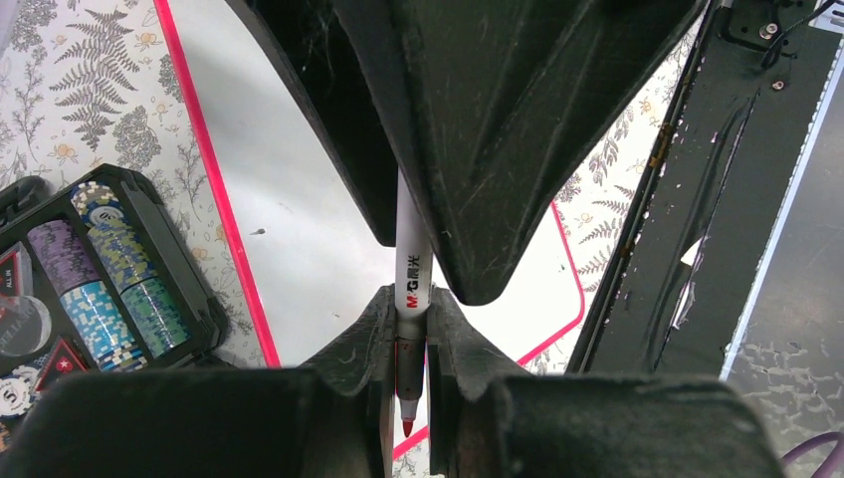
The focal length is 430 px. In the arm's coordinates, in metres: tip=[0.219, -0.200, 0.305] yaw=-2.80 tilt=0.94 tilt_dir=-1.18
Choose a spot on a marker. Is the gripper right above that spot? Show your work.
Marker: at (414, 253)
Spot straight below the gripper: (441, 280)
Gap right in the image ≈ 0.003 m
Gap up in the image ≈ 0.014 m
Image right, in the arm's axes = (cos(yaw), sin(yaw)) = (cos(-2.80), sin(-2.80)) = (-0.942, -0.335)
Image up, in the arm's axes = (-sin(yaw), cos(yaw)) = (0.335, -0.942)
Move = gap right × image right + gap up × image up = 0.003 × (-0.942, -0.335) + 0.014 × (0.335, -0.942) = (0.002, -0.014) m
Goal = tip + move = (0.219, -0.200) + (0.002, -0.014) = (0.221, -0.214) m
Length of the move = √(0.002² + (-0.014)²) = 0.014 m
Lined up (within 0.02 m)? 0.014 < 0.02, so yes
